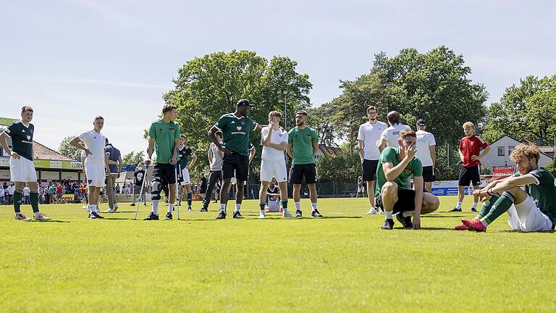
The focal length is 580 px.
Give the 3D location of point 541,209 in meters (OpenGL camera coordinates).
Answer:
(3.59, -0.73, -7.90)

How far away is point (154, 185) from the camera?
455 inches

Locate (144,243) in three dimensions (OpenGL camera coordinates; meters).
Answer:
(-1.52, -0.99, -6.59)

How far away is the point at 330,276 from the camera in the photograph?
421 centimetres

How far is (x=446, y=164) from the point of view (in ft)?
249

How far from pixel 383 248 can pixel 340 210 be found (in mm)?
10924

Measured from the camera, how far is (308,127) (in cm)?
1269

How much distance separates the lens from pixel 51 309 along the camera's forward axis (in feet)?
10.9

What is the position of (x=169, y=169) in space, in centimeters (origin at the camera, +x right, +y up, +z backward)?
(-219, -27, -1170)

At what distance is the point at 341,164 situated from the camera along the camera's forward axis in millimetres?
74562

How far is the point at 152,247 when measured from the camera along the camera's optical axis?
241 inches

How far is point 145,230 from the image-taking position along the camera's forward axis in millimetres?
8445

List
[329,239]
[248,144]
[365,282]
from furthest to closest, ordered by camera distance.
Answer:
[248,144] > [329,239] > [365,282]

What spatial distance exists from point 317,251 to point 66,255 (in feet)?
7.93

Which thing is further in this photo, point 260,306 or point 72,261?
point 72,261

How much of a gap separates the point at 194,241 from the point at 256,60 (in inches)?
2256

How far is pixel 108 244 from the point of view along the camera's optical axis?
6.50 meters

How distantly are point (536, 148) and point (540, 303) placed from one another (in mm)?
4680

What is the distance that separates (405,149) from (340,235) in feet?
5.11

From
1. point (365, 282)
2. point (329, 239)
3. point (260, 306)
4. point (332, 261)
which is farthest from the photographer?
point (329, 239)

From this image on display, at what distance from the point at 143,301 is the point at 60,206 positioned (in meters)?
25.4

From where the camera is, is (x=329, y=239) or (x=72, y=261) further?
(x=329, y=239)

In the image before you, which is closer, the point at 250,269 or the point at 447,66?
the point at 250,269
